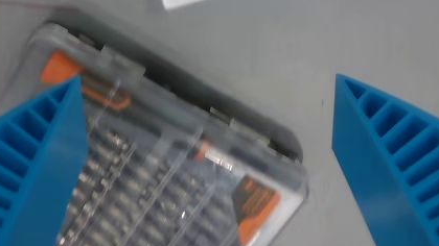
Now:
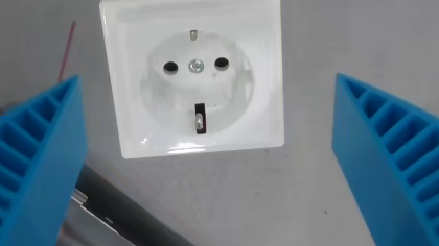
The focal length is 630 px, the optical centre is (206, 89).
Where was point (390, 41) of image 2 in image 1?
out of view
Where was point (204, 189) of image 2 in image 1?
[243, 50]
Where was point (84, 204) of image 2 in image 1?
[144, 75]
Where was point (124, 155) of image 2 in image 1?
[167, 5]
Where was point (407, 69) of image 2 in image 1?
out of view
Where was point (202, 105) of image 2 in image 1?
out of view
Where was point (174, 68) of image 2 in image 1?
out of view
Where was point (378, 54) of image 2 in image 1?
out of view
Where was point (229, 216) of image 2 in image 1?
[269, 72]
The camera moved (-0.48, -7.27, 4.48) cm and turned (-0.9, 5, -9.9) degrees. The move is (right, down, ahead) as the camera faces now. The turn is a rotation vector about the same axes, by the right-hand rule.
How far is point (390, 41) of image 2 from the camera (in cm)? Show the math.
Same point in image 1: out of view, so can't triangulate
Depth: about 26.9 cm
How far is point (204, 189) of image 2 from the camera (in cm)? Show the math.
Same point in image 1: (243, 50)
Lens distortion: small
Without the rotation = (243, 50) rotated by (0.9, -5, 9.9) degrees = (195, 42)
Shift in y = 42 - 189 = -147 px
Pixels from centre = 42 - 89 = -47 px
Depth = (focal length * move down - pixels from centre * move ahead) / shift = (630 * (-7.27) - (-47) * 4.48) / (-147) = (-4580.1 - (-210.56)) / (-147) = -4369.54 / (-147) = 29.7 cm
